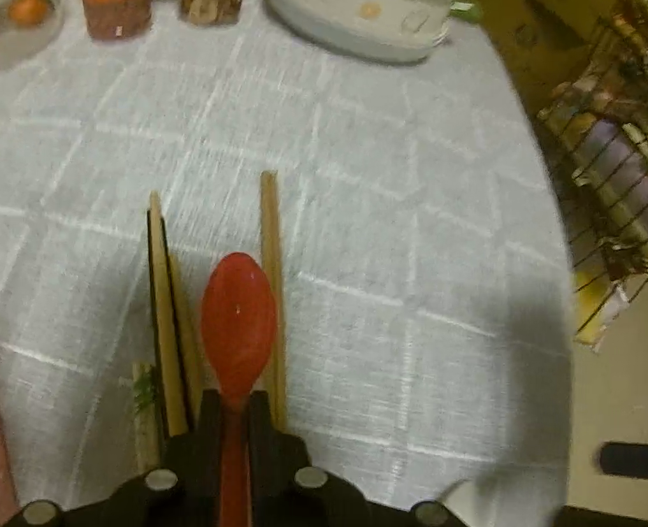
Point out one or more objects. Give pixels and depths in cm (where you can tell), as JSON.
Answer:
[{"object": "red spoon", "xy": [239, 313], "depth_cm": 12.5}, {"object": "grey checked tablecloth", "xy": [379, 223], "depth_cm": 22.7}, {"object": "wooden chopsticks", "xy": [271, 262]}]

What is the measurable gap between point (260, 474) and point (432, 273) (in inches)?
6.82

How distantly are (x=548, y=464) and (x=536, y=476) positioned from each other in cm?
1.4

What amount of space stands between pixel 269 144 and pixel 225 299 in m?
0.134

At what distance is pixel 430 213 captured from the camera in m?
0.244

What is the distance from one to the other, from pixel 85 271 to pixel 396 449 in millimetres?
173

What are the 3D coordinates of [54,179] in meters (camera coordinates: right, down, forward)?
(-0.147, -0.052, 0.179)

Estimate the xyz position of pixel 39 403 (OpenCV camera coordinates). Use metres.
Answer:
(-0.121, 0.059, 0.128)

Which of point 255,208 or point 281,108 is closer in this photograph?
point 255,208

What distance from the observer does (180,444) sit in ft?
0.254

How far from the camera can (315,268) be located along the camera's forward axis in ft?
0.656

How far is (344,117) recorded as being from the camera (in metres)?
0.263

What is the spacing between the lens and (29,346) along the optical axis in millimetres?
137

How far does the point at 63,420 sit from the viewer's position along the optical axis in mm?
129

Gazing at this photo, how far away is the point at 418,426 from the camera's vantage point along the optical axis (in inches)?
7.00

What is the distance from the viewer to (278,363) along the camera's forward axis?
169 millimetres

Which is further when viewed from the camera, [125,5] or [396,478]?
[125,5]
